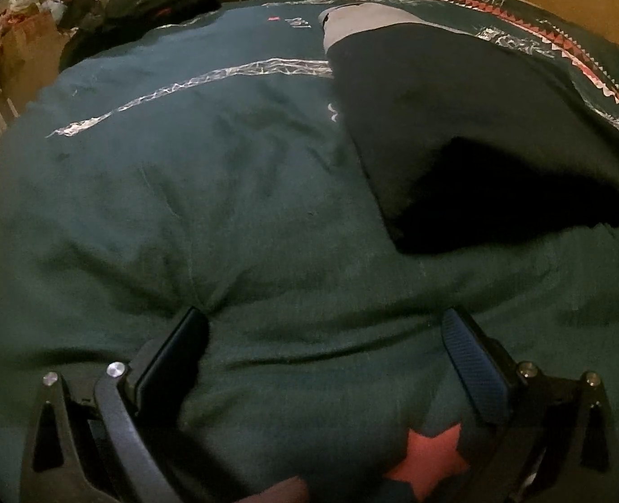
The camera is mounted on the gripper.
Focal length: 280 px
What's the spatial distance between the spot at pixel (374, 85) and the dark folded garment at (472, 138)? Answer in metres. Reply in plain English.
Looks like 0.082 m.
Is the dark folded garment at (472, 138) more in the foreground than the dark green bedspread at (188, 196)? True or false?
True.
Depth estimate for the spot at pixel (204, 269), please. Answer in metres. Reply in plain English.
Close to 0.103 m.
